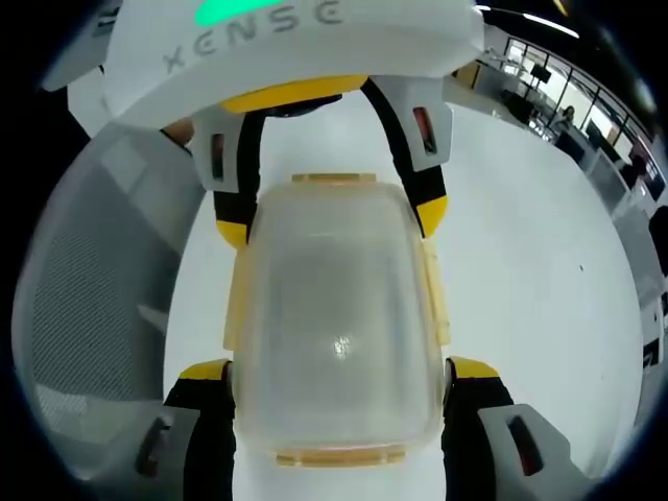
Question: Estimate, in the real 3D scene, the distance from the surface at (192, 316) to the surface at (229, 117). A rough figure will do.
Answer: Roughly 18 centimeters in a straight line.

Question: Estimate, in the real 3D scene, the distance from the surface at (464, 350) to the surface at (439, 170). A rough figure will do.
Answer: Roughly 16 centimeters in a straight line.

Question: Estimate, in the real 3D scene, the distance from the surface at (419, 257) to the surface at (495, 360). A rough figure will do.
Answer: Roughly 14 centimeters in a straight line.

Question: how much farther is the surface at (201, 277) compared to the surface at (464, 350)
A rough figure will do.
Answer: 3 centimeters behind.

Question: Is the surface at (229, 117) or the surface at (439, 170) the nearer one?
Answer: The surface at (229, 117) sits closer.

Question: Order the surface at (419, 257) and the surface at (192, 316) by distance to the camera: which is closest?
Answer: The surface at (419, 257) is nearer.

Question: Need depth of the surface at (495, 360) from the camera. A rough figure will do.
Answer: Around 16 centimeters.

